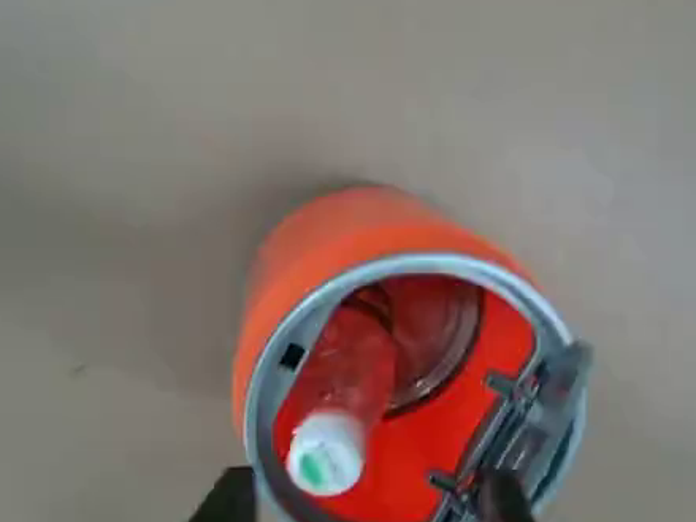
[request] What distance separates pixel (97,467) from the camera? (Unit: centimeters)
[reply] Pixel (97,467) sits about 49.4 cm away.
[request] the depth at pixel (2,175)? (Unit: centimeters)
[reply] About 44.5 cm.
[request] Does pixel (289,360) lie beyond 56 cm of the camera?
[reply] Nope
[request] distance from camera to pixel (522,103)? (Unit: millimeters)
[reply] I'd estimate 469 mm.
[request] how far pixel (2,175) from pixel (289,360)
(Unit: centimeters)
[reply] Best guess: 28.8 cm.
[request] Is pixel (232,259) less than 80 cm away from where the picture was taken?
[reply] Yep
